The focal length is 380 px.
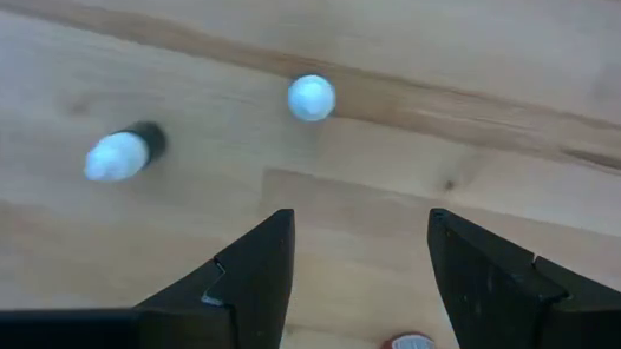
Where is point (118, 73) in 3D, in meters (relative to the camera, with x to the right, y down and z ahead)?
(-0.086, -0.045, 0.176)

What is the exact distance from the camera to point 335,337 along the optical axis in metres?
0.223

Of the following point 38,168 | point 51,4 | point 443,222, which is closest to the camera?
point 443,222

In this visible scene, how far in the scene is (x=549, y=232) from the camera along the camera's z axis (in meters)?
0.203

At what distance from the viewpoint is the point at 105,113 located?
18.2cm

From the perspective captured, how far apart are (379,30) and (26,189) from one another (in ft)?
0.604

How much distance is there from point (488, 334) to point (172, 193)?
0.158 m

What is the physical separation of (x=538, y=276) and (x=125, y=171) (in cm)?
14.2

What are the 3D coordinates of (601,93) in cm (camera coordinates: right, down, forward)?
(14.5, -4.0, 18.0)

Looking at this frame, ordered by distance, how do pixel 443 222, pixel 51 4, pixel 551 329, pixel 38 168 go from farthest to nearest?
pixel 38 168 → pixel 51 4 → pixel 443 222 → pixel 551 329

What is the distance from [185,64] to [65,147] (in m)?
0.071

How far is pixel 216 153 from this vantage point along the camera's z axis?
0.188m

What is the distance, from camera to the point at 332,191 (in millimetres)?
195

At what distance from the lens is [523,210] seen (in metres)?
0.199

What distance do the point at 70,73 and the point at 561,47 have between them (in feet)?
0.745

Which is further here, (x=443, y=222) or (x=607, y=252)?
(x=607, y=252)

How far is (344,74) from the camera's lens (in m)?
0.177

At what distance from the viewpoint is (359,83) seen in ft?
0.585

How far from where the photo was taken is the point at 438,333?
8.78 inches

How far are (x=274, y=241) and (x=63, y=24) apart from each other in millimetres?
153

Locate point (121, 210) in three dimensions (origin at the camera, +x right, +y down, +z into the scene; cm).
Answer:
(-9.4, 1.8, 19.6)

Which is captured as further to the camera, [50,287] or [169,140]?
[50,287]

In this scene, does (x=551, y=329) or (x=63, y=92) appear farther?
(x=63, y=92)
